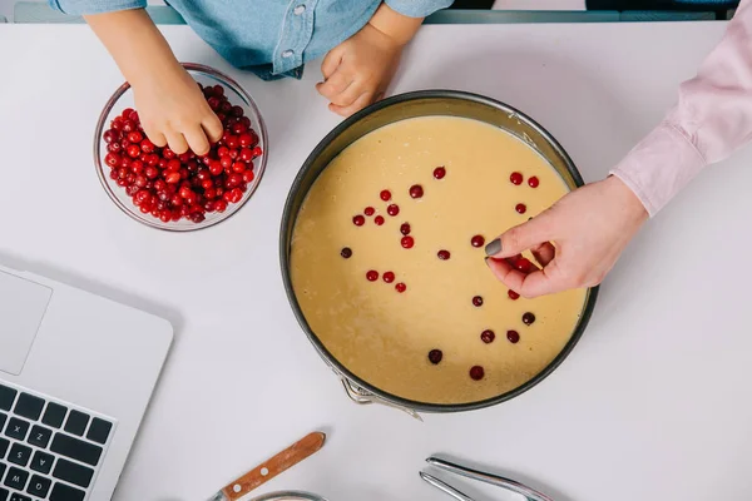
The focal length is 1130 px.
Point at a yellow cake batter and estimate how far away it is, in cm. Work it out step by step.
Pixel: (429, 279)
Edges: (396, 124), (459, 402)
Size in the image = √((459 - 396)² + (402 - 124)²) = 285 px
Physical size ≈ 22.9 cm
Distance from the camera = focal length × physical size / size in the image = 1130 × 22.9 / 285 = 90.8 cm
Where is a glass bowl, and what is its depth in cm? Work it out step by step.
Pixel: (128, 102)
Edges: (102, 184), (260, 114)
Size in the image = √((260 - 102)² + (184 - 114)²) = 173 px
Physical size ≈ 14.2 cm
Distance from the camera = focal length × physical size / size in the image = 1130 × 14.2 / 173 = 92.8 cm
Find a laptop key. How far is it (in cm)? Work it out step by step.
Pixel: (75, 449)
Edges: (53, 441), (99, 456)
Size in the image = √((99 - 53)² + (456 - 441)²) = 48 px
Physical size ≈ 3.9 cm
Distance from the camera = focal length × physical size / size in the image = 1130 × 3.9 / 48 = 91.8 cm
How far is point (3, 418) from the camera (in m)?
0.910
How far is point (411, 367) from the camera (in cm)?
90.6
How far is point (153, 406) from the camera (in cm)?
92.6
